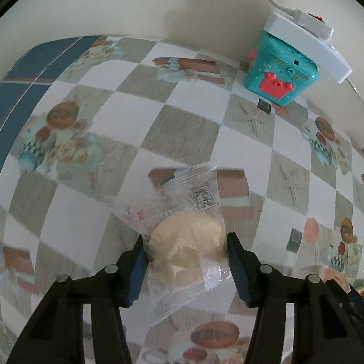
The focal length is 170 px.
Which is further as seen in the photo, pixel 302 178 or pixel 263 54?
pixel 302 178

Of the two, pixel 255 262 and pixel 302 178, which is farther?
pixel 302 178

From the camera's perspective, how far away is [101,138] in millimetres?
156

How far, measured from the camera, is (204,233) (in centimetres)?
9.8

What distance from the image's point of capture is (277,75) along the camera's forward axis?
0.153 m

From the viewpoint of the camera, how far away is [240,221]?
150mm

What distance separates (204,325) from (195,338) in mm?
19

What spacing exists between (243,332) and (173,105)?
0.844 feet

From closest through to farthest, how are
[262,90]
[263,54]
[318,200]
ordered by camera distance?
[263,54]
[318,200]
[262,90]

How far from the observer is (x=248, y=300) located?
0.059 metres

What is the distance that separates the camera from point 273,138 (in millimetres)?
182

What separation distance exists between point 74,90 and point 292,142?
0.958 feet

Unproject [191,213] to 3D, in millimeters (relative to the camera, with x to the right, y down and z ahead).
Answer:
(6, 19, 101)

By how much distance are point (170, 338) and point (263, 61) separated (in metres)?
0.311

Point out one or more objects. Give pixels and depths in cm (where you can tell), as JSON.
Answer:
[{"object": "clear plastic wrapper", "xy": [187, 243]}, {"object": "white power strip", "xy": [308, 42]}, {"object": "teal toy box", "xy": [281, 74], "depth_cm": 15.0}]

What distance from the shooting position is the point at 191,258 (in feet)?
0.312

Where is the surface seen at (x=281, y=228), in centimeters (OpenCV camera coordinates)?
(10.4, 4.7, 15.3)

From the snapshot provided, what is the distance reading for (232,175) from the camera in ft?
0.529
